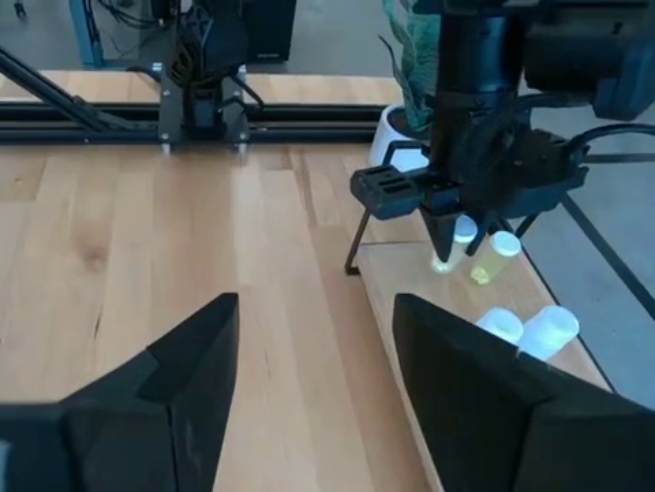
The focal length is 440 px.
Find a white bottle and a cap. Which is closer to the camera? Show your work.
White bottle: pixel (553, 327), depth ~ 36.8 cm
Cap: pixel (504, 241), depth ~ 42.6 cm
Depths: 36.8 < 42.6
Closer to the camera: white bottle
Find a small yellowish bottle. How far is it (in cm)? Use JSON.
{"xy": [464, 224], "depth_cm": 38.7}
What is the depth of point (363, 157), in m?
0.662
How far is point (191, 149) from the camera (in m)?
0.633
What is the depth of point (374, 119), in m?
0.717
